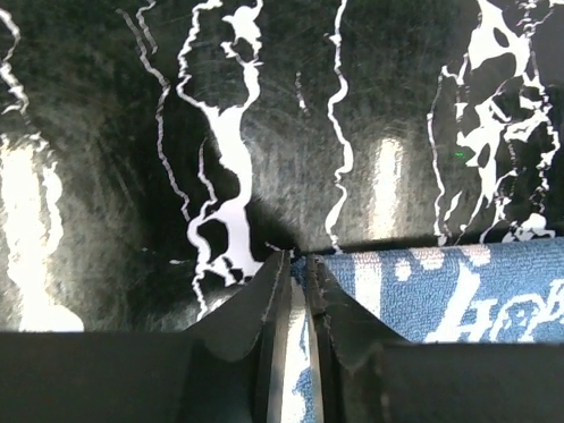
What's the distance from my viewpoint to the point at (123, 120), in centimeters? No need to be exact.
13 cm

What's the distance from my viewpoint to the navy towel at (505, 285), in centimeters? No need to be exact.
17 cm

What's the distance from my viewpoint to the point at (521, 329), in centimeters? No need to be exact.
18 cm

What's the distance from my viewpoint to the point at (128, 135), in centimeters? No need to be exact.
13 cm

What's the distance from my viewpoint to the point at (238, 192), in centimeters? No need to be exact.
14 cm

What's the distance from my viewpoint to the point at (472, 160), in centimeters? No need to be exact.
17 cm

